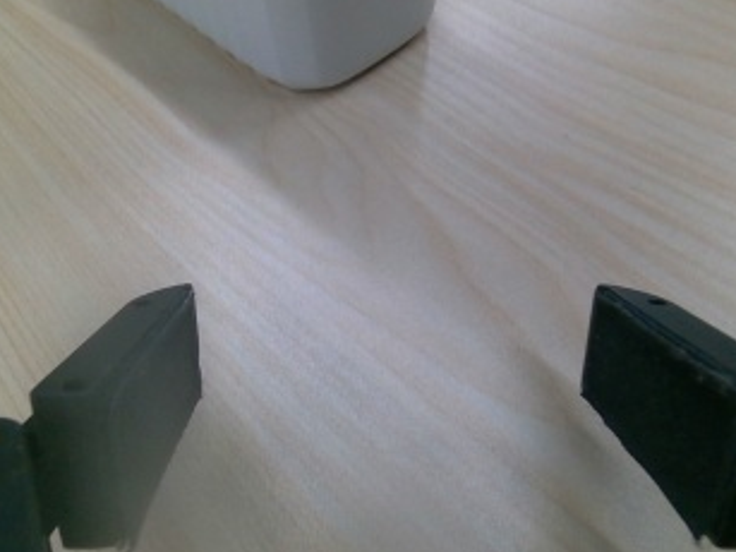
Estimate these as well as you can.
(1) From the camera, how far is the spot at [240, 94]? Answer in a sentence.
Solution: The camera sees the spot at [240, 94] at a depth of 170 millimeters.
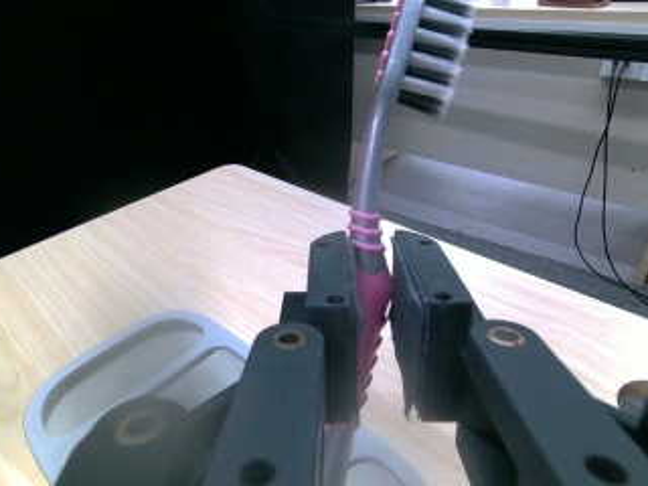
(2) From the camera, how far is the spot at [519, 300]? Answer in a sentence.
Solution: The camera sees the spot at [519, 300] at a depth of 355 millimeters.
